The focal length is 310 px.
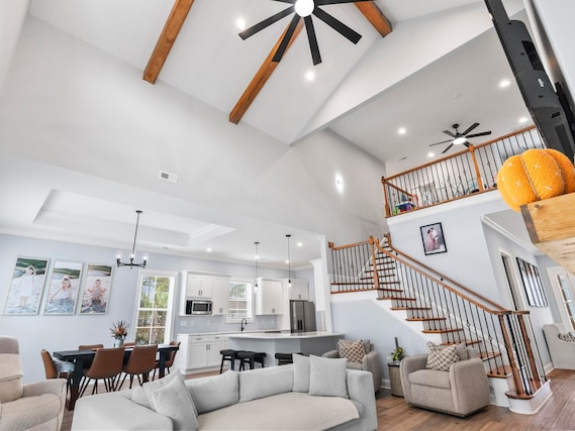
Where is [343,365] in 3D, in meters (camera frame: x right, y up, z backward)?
(0.61, -1.65, -3.39)

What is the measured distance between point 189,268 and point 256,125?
450cm

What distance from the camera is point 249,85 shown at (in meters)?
5.31

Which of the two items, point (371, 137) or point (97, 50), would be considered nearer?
point (97, 50)

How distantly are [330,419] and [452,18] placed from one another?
5.44m

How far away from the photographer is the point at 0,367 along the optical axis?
306cm

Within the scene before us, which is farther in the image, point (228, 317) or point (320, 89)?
point (228, 317)

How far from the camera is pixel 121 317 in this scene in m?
6.69

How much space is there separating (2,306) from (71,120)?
4.01m

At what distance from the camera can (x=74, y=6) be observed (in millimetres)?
3826

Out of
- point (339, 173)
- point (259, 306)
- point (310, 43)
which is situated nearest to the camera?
point (310, 43)

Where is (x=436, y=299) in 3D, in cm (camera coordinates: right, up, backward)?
(283, -160, -594)

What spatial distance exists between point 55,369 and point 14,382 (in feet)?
4.49

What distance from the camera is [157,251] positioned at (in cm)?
772

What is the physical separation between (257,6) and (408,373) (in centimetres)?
571

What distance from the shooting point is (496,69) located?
605 cm

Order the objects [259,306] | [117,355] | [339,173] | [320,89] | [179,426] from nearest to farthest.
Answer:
[179,426] → [117,355] → [320,89] → [339,173] → [259,306]

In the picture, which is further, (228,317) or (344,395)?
(228,317)

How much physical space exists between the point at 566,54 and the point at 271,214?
5.02 meters

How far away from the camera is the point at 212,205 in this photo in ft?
15.9

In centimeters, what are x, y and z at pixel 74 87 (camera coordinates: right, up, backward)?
(-273, 164, -383)

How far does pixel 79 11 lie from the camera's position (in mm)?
3874

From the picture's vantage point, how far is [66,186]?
3.98 meters
